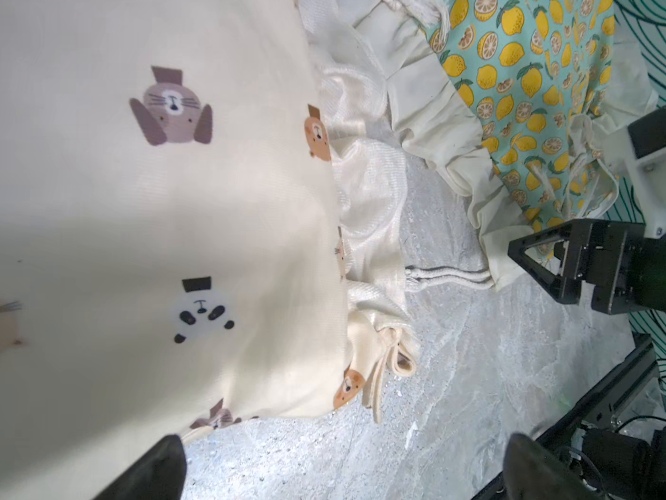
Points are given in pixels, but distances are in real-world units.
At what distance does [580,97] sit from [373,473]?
453 millimetres

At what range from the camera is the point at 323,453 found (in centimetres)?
24.3

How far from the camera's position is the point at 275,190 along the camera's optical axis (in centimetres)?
17.1

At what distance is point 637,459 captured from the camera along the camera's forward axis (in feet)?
1.033

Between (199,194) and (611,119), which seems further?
(611,119)

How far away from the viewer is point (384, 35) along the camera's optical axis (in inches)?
11.88

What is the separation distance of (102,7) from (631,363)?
689 millimetres

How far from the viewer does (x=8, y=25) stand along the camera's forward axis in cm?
10.9

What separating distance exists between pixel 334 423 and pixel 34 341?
197mm

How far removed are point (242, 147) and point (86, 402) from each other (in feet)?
0.392

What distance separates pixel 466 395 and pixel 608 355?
0.972 ft

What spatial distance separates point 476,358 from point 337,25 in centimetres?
32.6

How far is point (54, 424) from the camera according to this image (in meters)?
0.123

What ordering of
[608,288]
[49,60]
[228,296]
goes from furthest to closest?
1. [608,288]
2. [228,296]
3. [49,60]

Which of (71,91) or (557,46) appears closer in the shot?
(71,91)

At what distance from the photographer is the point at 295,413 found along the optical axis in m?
0.194

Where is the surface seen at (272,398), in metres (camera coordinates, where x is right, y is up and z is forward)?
(-0.034, -0.077, 0.177)

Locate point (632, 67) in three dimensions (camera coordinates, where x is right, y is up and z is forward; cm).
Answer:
(40.8, 23.2, 42.4)

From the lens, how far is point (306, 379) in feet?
0.608

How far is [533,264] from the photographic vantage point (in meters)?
0.299

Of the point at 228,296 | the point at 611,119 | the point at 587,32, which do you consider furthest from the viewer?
the point at 611,119

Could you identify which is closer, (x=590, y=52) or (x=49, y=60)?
(x=49, y=60)

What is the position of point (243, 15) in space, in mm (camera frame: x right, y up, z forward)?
(-44, 108, 164)
